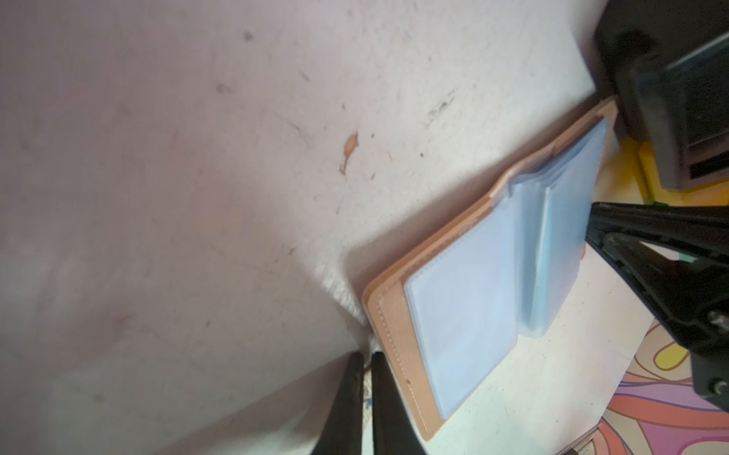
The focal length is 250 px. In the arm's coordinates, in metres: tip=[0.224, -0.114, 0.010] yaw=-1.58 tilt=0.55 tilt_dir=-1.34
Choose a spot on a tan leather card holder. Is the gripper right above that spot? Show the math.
Tan leather card holder: pixel (396, 330)
Going straight down, the gripper lands at: (359, 362)
Error right in the picture: about 0.009 m
Error up in the picture: about 0.017 m
Picture right, in the arm's axes = (cos(yaw), sin(yaw)) = (cos(-1.58), sin(-1.58)) = (-0.009, -1.000)
Picture up, in the arm's axes = (-sin(yaw), cos(yaw)) = (1.000, -0.009)
Move = error right * picture right + error up * picture up = 0.009 * (-0.009, -1.000) + 0.017 * (1.000, -0.009) = (0.017, -0.009) m
New position = tip + move = (0.224, -0.114) + (0.017, -0.009) = (0.241, -0.123) m
Distance to move = sqrt(0.017^2 + (-0.009)^2) = 0.019 m
Lined up (within 0.02 m)? 0.019 < 0.02, so yes
